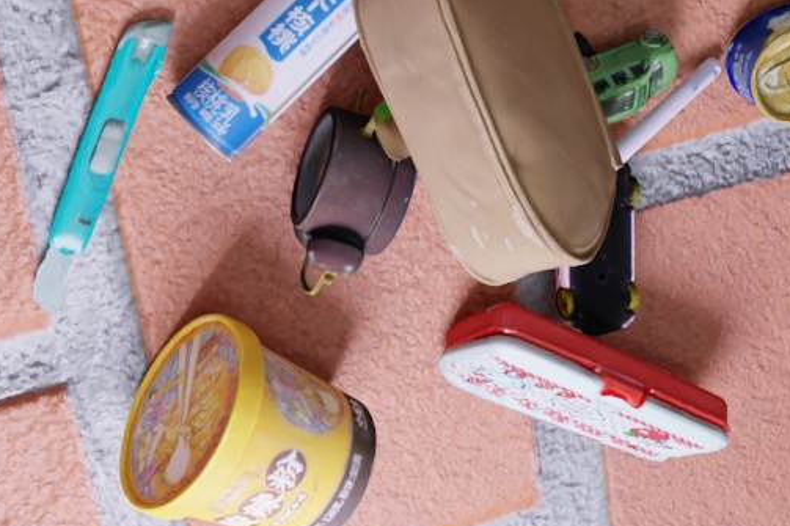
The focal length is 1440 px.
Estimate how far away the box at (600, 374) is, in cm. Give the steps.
Edges: (448, 330), (728, 442)
Real size ≈ 19.9 cm
Size in pixels = √((728 − 448)² + (442 − 330)²) = 302 px
Distance from the camera = focal length × real size / size in pixels = 1440 × 19.9 / 302 = 94.9 cm
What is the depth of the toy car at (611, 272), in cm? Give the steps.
Edges: (623, 164), (621, 330)
Real size ≈ 10.9 cm
Size in pixels = √((623 − 621)² + (330 − 164)²) = 166 px
Distance from the camera = focal length × real size / size in pixels = 1440 × 10.9 / 166 = 94.6 cm
